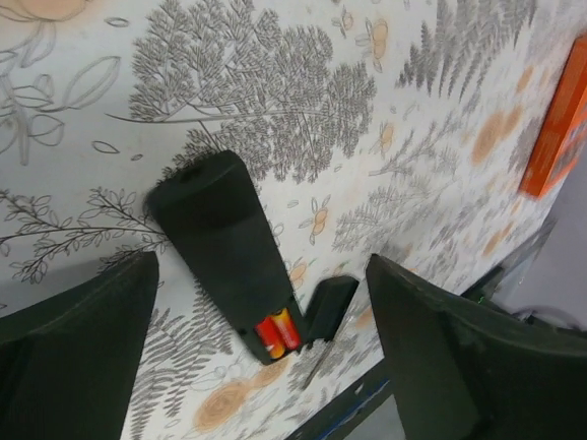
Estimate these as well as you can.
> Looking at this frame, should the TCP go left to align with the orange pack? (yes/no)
no
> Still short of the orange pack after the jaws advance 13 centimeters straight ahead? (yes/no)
yes
